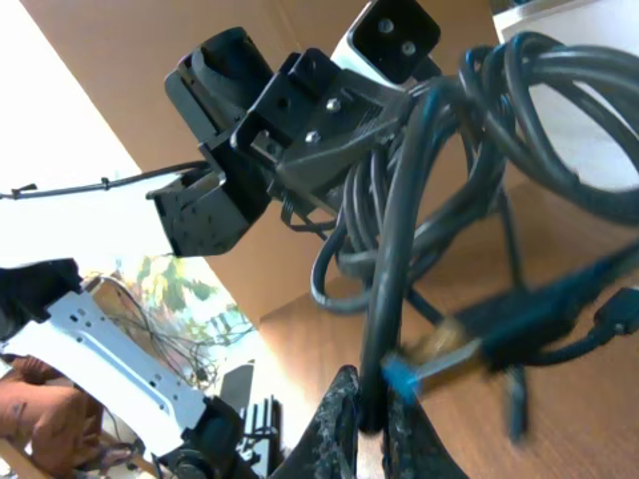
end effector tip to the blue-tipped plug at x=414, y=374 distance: 14 mm
